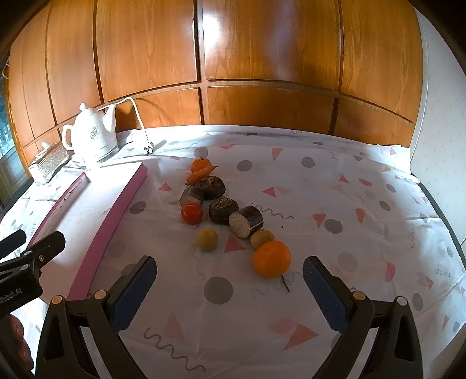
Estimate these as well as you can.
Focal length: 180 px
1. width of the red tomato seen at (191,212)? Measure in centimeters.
2.9 cm
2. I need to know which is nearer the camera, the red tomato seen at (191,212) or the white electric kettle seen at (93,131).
the red tomato
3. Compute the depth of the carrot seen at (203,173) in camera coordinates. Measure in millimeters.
297 mm
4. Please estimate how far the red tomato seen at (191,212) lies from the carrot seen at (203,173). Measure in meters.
0.090 m
